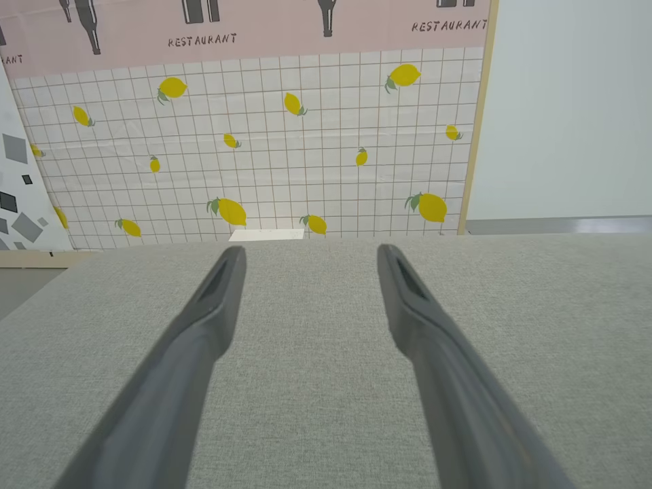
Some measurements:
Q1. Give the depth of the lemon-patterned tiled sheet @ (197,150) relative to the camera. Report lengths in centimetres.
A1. Around 93.0 centimetres.

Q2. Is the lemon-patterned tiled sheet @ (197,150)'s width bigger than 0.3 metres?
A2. Yes.

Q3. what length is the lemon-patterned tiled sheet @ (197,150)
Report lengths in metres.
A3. Around 1.246 metres.

